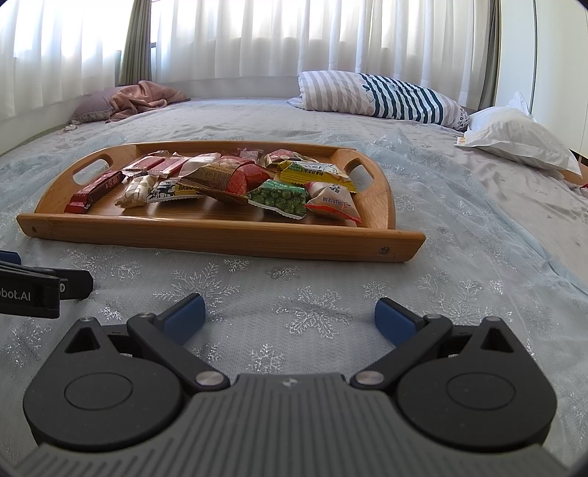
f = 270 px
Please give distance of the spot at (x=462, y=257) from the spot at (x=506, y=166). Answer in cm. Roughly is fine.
66 centimetres.
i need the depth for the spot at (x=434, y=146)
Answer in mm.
682 millimetres.
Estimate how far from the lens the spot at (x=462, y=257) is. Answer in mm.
201 millimetres.
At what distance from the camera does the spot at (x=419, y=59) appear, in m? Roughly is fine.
1.33 metres.
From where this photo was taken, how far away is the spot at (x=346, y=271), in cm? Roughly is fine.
18 centimetres.
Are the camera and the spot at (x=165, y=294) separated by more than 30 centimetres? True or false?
False.
